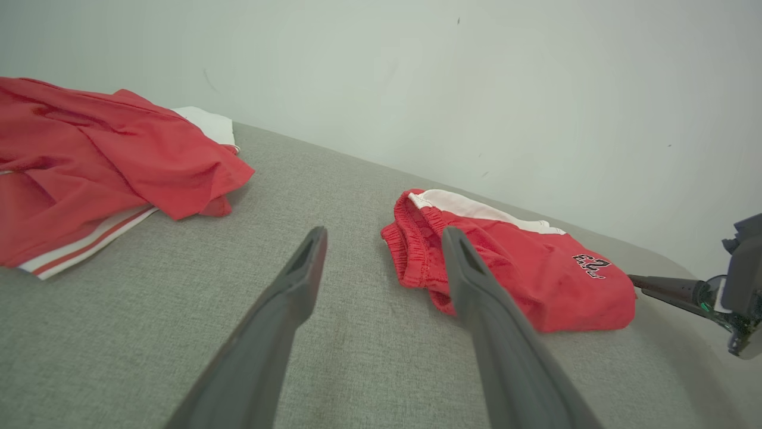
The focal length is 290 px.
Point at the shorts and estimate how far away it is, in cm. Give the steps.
Pixel: (383, 233)
Edge pixels: (381, 231), (634, 311)
Span in pixels = √((634 - 381)² + (311 - 231)²) = 265 px
Real span ≈ 25.5 cm
Distance from the camera = focal length × real span / span in pixels = 290 × 25.5 / 265 = 27.9 cm
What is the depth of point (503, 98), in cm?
55.6
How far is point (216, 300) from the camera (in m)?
0.190
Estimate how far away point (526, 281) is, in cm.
24.5
